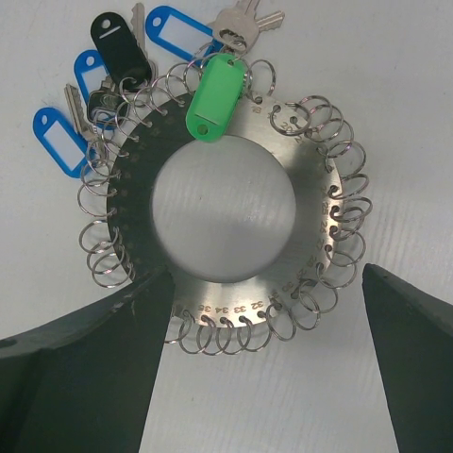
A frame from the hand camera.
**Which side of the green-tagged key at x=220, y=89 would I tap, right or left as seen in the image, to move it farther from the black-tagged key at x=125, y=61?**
left

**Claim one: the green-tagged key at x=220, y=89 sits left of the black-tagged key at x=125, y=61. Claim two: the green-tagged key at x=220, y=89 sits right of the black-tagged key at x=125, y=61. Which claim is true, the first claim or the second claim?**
the second claim

